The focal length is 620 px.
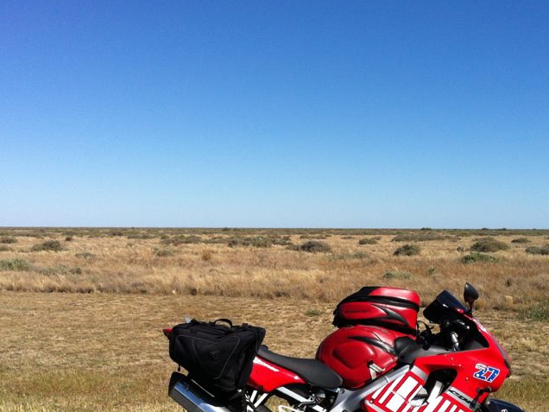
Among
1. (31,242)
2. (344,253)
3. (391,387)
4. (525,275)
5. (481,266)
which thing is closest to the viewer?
(391,387)

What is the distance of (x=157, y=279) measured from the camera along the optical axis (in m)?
26.7

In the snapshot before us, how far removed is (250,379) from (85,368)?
9756 mm

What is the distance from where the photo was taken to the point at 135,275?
2908 centimetres

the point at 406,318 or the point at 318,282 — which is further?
the point at 318,282

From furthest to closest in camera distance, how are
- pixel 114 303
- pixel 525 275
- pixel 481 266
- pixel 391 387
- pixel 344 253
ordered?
pixel 344 253 → pixel 481 266 → pixel 525 275 → pixel 114 303 → pixel 391 387

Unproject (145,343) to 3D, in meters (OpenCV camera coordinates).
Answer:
(-3.16, 3.37, 15.30)

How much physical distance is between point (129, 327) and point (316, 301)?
23.4 feet

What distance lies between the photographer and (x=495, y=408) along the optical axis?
413cm

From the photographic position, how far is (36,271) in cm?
3048

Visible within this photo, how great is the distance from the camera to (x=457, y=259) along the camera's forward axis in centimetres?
3880

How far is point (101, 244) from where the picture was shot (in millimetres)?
63117

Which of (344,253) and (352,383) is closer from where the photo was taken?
(352,383)

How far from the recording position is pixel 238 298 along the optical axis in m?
23.5

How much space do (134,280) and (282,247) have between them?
29.8 metres

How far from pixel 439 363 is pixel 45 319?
55.6 ft

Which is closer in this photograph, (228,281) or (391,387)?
(391,387)

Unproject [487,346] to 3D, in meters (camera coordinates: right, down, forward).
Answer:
(1.44, 0.95, 4.09)

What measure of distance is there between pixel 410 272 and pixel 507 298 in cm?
1103

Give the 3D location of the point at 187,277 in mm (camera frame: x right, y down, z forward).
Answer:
(-3726, 3108, 26986)

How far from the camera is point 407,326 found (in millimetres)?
4247

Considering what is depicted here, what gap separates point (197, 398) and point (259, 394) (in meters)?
0.40

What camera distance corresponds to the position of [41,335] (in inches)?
639
